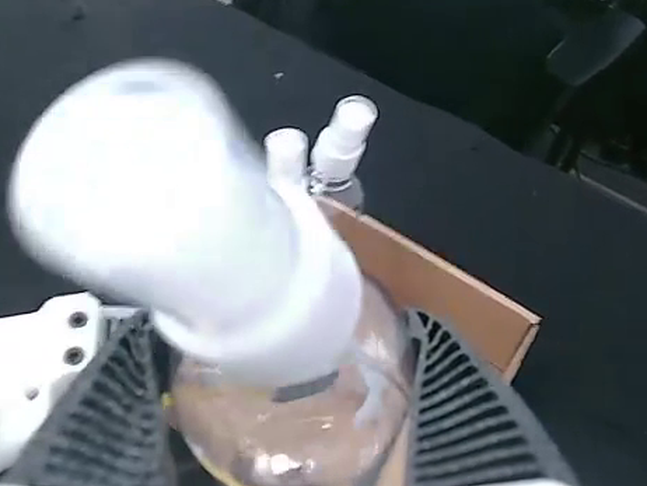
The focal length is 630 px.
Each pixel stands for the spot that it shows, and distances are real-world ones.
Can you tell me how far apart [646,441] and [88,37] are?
19.41 inches

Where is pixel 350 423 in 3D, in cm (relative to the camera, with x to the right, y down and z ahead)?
(0.5, 3.0, 10.8)

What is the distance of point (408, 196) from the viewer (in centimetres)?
44.7

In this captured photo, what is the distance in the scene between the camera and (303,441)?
108mm

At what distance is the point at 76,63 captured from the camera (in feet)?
1.641

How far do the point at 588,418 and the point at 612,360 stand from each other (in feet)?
0.144

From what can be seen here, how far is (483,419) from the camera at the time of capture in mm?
94

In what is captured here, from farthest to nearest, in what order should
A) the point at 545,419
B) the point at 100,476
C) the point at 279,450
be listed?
the point at 545,419
the point at 279,450
the point at 100,476

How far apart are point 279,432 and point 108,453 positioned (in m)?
0.029

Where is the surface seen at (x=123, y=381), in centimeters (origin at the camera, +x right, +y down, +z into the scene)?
(-3.0, 2.1, 9.8)

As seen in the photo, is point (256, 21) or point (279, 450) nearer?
point (279, 450)

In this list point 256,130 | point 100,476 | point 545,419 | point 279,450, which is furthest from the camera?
point 256,130

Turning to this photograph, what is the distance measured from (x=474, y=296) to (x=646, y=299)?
0.144 m

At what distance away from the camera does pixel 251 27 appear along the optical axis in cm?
55.4

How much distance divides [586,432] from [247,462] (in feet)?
0.972

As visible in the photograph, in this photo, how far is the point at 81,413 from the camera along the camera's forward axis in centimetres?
9.1

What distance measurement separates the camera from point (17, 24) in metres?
0.524

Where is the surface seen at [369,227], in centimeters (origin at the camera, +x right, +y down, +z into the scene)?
(2.6, -0.9, 36.2)

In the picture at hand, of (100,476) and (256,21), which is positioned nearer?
(100,476)

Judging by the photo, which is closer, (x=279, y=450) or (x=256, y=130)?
(x=279, y=450)

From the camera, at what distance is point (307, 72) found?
521mm

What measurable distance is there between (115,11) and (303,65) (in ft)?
0.575

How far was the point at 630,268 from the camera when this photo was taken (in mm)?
428
